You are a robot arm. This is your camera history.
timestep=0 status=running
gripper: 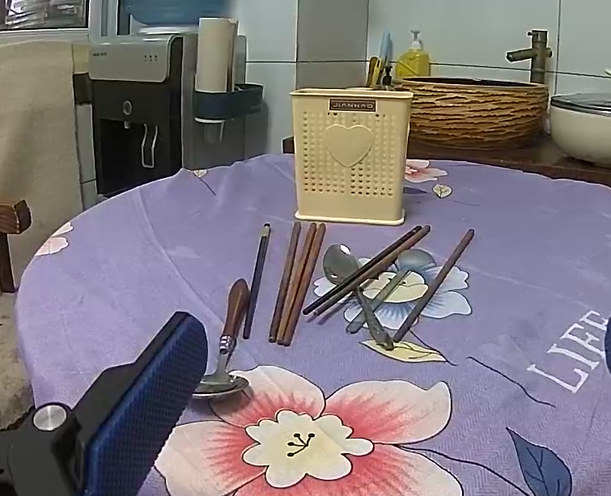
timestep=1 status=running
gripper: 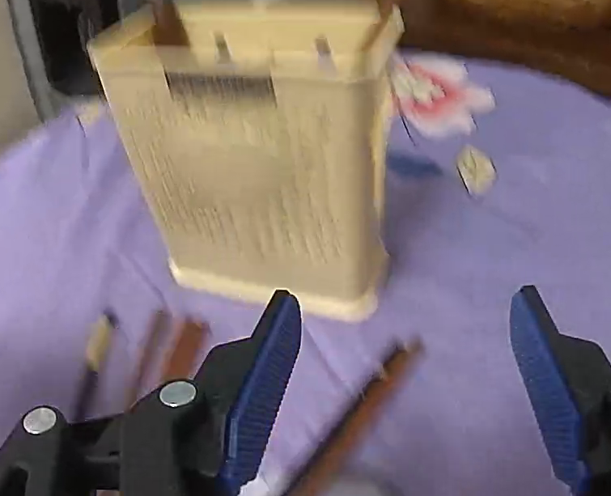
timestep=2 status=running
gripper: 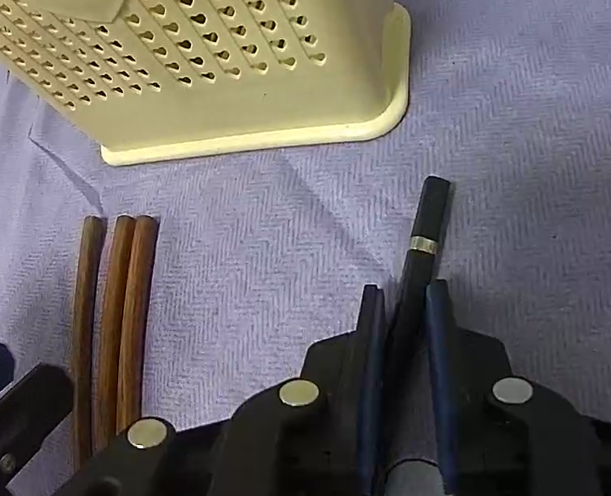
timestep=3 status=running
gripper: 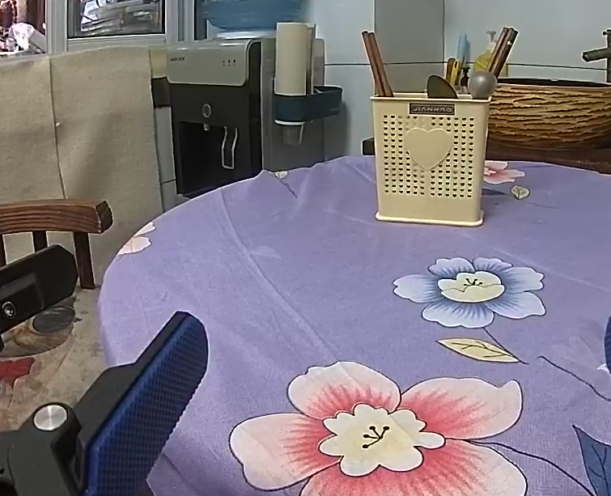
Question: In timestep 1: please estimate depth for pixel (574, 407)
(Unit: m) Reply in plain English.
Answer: The camera sees pixel (574, 407) at a depth of 0.070 m.

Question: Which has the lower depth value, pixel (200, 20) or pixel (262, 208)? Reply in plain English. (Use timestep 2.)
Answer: Of pixel (200, 20) and pixel (262, 208), the camera is closer to pixel (200, 20).

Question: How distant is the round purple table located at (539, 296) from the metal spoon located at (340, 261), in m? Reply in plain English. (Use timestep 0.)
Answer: A string stretched from the metal spoon located at (340, 261) to the round purple table located at (539, 296) would measure 0.182 m.

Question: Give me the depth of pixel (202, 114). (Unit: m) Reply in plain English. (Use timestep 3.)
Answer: Seen from the camera, pixel (202, 114) lies at a depth of 1.196 m.

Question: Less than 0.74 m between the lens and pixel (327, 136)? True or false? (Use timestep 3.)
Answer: False

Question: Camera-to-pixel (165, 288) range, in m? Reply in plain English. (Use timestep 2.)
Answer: In camera coordinates, pixel (165, 288) has a depth of 0.164 m.

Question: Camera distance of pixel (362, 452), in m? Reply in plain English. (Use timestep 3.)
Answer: The range from the camera to pixel (362, 452) is 0.258 m.

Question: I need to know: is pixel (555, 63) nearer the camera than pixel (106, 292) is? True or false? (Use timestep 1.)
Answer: False

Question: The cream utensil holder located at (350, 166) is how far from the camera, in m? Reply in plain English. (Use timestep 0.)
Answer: The cream utensil holder located at (350, 166) sits 0.571 m from the camera.

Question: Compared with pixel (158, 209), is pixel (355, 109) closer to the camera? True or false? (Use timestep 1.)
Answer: True

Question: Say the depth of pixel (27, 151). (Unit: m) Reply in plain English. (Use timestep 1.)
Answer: The range from the camera to pixel (27, 151) is 0.447 m.

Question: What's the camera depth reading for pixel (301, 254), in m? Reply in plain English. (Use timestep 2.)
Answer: The camera sees pixel (301, 254) at a depth of 0.149 m.

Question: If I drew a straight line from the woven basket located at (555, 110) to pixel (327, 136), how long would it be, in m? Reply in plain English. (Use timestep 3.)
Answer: From the woven basket located at (555, 110) to pixel (327, 136) it is 0.616 m.

